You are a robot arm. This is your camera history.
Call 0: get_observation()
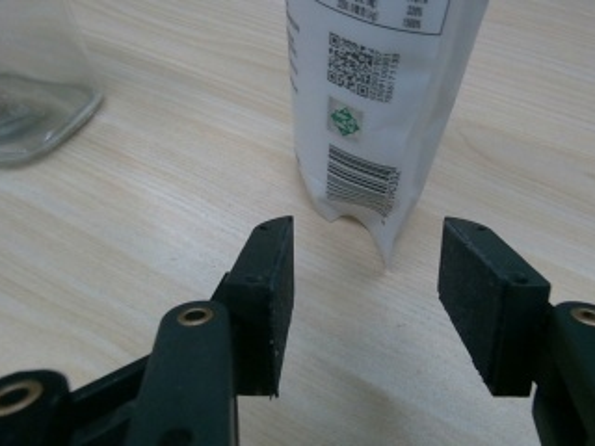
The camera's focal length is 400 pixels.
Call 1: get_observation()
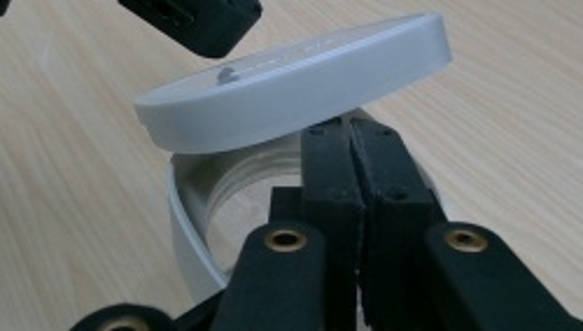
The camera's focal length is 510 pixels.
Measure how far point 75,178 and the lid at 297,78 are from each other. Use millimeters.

208 millimeters

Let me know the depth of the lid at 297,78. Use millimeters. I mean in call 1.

93 millimeters

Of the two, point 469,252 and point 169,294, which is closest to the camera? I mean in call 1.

point 469,252

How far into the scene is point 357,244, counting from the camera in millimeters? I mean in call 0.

164 millimeters

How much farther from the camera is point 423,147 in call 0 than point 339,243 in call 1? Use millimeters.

42 millimeters

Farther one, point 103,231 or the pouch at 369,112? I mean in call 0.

point 103,231

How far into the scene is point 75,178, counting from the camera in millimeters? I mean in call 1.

267 millimeters

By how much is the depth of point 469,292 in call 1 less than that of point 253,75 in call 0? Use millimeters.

181 millimeters

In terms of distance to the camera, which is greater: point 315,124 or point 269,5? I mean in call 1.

point 269,5

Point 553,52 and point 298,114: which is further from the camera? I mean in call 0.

point 553,52

